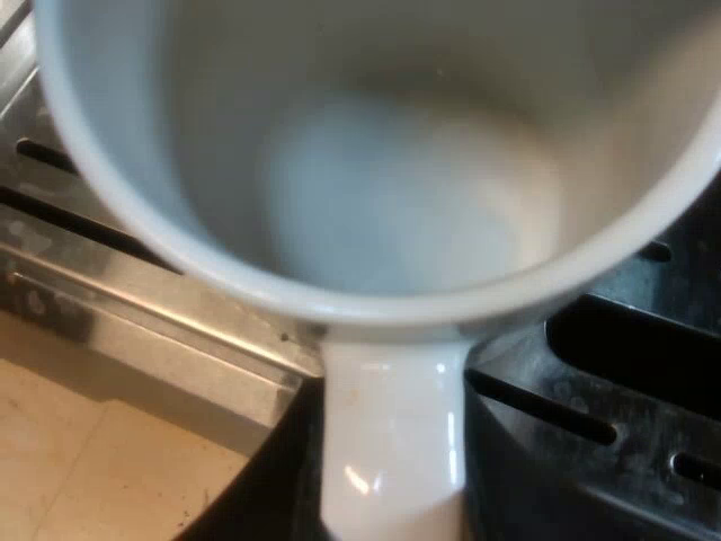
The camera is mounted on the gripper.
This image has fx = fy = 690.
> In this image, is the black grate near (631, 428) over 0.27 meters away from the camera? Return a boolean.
false
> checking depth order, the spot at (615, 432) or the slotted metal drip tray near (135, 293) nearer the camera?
spot at (615, 432)
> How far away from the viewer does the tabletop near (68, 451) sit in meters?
0.222
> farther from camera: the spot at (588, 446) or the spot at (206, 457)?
spot at (206, 457)
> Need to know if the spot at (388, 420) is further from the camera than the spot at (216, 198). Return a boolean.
false
